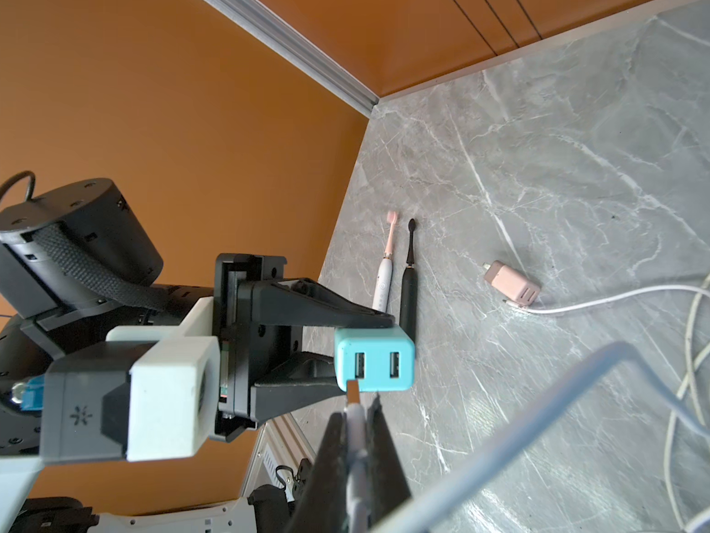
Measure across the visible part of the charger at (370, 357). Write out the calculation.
True size ~ 4.1 cm
Endpoints: (334, 359), (414, 356)
Size in the image = sqrt((414 - 334)**2 + (359 - 356)**2) = 80 px
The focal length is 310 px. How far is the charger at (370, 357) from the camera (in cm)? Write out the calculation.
Distance = focal length * true size / size in the image = 310 * 4.1 / 80 = 15.9 cm
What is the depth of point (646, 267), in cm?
28.7
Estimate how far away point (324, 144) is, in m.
0.746
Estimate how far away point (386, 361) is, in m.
0.157
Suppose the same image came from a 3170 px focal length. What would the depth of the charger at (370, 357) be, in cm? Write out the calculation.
Distance = focal length * true size / size in the image = 3170 * 4.1 / 80 = 162.5 cm
